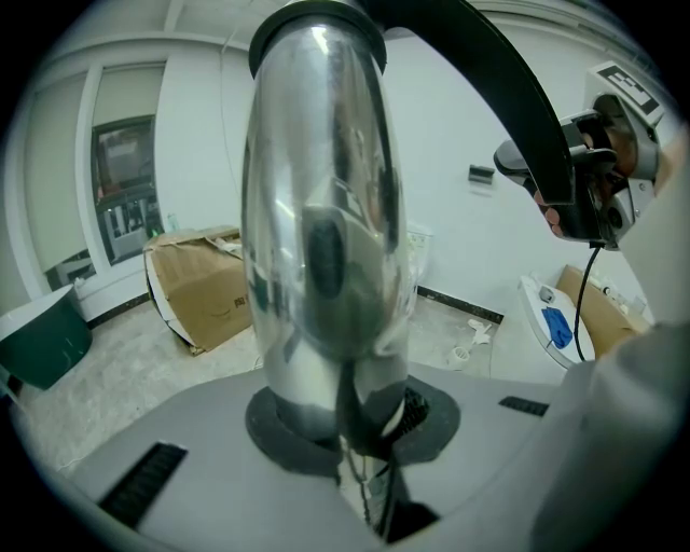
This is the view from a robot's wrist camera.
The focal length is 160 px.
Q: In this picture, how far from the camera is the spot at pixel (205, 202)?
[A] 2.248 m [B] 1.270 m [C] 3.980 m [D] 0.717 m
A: B
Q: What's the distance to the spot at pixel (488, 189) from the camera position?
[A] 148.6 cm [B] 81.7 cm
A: B
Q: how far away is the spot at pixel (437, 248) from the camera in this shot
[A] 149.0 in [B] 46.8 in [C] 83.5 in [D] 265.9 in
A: B
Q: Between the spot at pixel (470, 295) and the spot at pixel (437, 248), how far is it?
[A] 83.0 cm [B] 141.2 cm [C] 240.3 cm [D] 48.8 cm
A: D
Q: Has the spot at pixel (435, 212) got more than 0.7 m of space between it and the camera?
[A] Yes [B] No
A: A
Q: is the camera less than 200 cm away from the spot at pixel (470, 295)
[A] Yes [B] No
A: A
